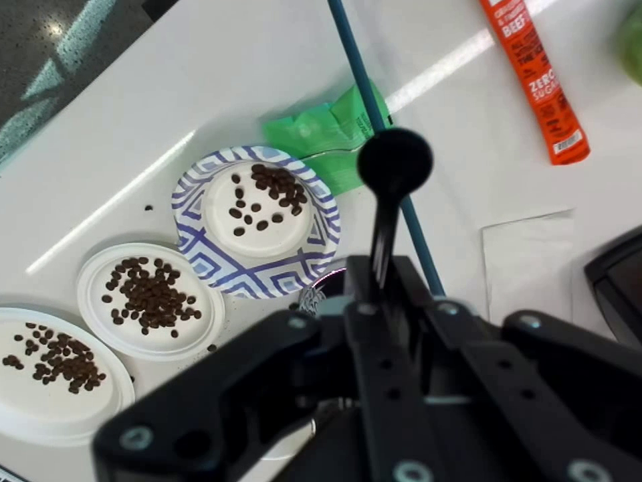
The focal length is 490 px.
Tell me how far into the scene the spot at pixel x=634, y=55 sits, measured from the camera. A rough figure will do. 14 inches
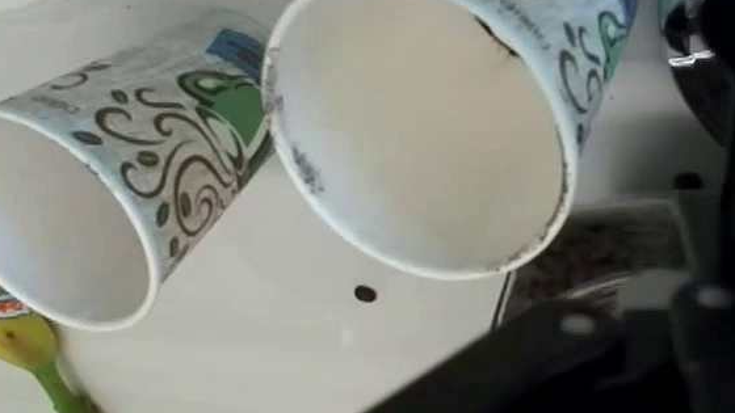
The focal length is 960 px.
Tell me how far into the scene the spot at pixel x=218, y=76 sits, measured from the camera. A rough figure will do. 14 inches
